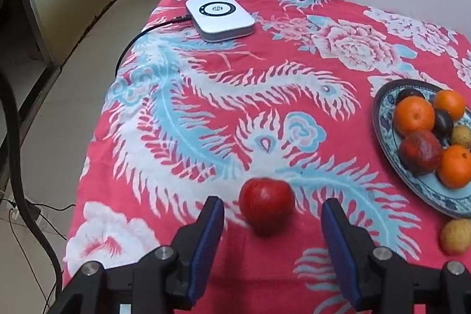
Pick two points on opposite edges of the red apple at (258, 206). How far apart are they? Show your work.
Actual size: about 2.9 cm
Endpoints: (239, 206), (294, 206)
Apparent size = 294 - 239 = 55 px
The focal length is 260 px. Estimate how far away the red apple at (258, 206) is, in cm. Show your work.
Depth = focal length * actual size / apparent size = 260 * 2.9 / 55 = 13.7 cm
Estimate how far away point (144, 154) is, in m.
0.162
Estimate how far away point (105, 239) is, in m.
0.123
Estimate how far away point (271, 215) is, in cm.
12.7
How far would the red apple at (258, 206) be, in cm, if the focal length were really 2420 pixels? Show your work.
Depth = focal length * actual size / apparent size = 2420 * 2.9 / 55 = 127.6 cm
